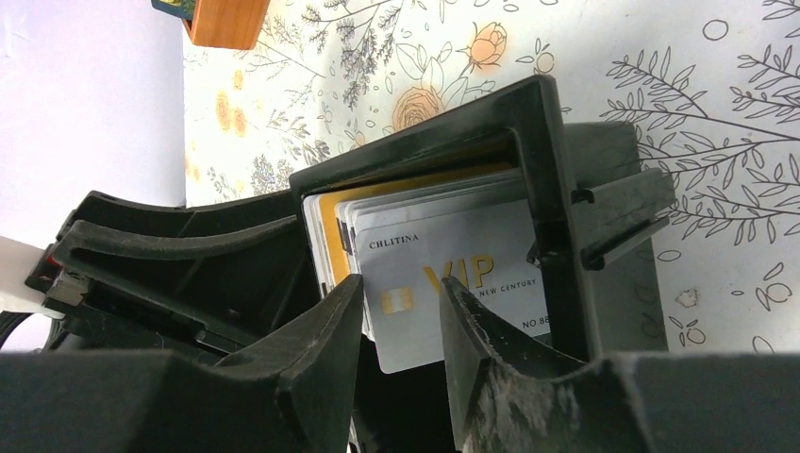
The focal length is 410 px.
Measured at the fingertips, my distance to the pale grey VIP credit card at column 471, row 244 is 0.028 m.
